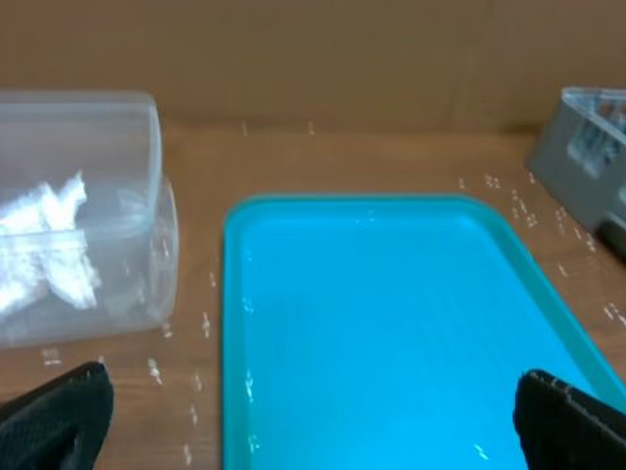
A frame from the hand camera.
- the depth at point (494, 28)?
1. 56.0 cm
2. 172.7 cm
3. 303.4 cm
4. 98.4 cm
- 1
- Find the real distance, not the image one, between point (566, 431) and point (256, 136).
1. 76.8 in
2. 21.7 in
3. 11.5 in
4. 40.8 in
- 2
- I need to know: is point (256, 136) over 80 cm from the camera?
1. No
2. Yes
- 1
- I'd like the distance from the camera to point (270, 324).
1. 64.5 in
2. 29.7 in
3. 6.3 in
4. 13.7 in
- 4
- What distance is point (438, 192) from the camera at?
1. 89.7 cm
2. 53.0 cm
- 2
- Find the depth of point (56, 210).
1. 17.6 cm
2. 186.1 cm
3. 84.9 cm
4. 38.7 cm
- 4
